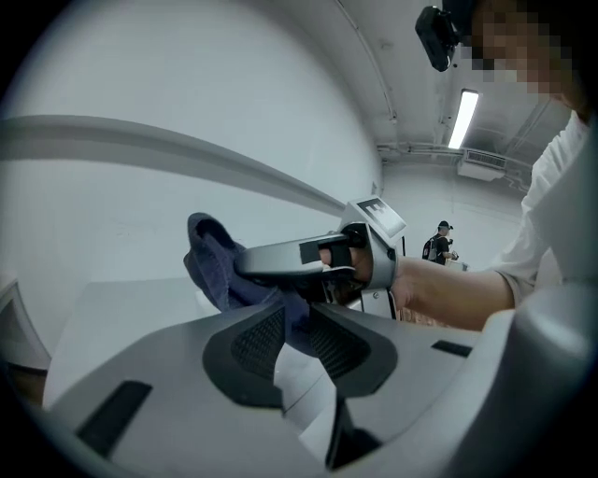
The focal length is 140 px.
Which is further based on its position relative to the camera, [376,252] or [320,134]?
[320,134]

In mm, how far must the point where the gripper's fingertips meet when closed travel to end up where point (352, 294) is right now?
42

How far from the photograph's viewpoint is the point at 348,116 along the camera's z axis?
1.44 meters

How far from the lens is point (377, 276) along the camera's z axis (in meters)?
0.11

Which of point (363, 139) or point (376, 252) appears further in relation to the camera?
point (363, 139)

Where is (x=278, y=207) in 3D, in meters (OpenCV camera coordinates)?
(-0.166, -0.240, 1.138)

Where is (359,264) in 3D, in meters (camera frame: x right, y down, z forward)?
(0.056, 0.026, 0.125)

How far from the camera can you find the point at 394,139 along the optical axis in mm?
2140

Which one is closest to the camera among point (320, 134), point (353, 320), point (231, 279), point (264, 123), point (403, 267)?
point (353, 320)

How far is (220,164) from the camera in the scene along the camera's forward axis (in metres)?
0.72

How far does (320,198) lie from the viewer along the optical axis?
5.159 ft

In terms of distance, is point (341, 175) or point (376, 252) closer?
point (376, 252)

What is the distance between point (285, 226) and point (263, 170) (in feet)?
1.67

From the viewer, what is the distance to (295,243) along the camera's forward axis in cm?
12.2

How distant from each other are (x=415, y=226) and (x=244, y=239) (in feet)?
11.38

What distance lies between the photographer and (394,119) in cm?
146.0

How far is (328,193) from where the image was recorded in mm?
1372

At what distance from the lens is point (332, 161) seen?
1.33 meters

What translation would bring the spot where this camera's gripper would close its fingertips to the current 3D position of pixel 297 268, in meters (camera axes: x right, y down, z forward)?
(-0.009, -0.028, 0.001)

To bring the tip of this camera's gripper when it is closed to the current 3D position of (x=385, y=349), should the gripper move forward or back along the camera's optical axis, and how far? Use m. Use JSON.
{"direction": "back", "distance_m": 0.062}

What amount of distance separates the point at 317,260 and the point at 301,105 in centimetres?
130.0

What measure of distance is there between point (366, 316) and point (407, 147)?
353.1 centimetres

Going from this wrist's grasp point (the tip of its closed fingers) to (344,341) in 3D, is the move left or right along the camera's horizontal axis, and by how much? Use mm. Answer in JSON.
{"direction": "right", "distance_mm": 19}

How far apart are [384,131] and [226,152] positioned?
283.5 centimetres

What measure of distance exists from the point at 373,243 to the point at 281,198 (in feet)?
3.59

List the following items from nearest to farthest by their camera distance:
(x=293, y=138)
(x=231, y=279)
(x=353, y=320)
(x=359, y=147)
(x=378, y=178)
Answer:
(x=353, y=320), (x=231, y=279), (x=293, y=138), (x=359, y=147), (x=378, y=178)

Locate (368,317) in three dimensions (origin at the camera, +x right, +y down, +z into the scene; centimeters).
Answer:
(4.5, 5.2, 7.8)
